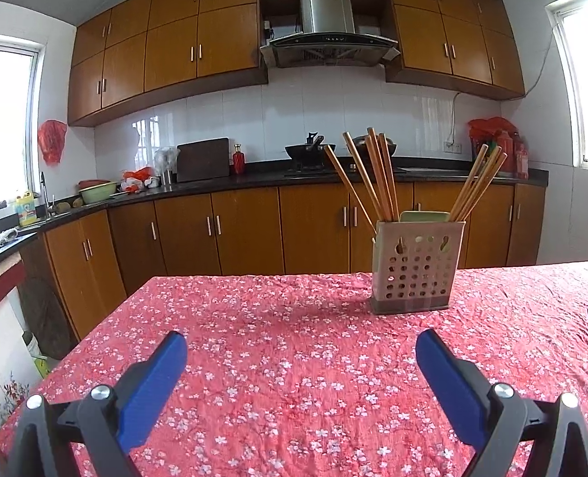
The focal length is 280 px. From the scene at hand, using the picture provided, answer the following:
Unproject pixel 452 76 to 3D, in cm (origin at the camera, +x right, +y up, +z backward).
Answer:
(107.8, 115.8, -145.3)

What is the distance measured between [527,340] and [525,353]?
34 mm

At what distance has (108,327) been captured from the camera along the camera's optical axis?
0.374 meters

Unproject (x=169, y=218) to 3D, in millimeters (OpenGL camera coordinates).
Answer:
(-745, 131, -1538)

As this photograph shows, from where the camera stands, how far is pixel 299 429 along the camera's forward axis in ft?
0.683

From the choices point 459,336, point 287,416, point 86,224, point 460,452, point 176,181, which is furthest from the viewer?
point 176,181

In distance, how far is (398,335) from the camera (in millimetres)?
335

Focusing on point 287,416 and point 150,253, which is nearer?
point 287,416

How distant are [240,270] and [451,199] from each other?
4.393ft

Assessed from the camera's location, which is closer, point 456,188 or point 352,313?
point 352,313

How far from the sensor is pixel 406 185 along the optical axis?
4.787 ft

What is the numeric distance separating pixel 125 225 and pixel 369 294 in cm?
165.7

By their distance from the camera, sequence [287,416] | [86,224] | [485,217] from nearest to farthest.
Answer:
[287,416] < [86,224] < [485,217]

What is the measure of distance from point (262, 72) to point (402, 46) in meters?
0.948

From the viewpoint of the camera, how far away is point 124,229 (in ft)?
5.143

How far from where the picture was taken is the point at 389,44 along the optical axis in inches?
52.90

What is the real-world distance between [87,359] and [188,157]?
189.0 centimetres

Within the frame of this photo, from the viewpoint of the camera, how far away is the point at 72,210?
144.6 centimetres

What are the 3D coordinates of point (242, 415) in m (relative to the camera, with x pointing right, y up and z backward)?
(-0.052, -0.172, -0.227)

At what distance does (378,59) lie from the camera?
1627 millimetres

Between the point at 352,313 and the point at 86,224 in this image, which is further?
the point at 86,224

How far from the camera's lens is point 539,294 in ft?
1.223

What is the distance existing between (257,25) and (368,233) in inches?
59.95
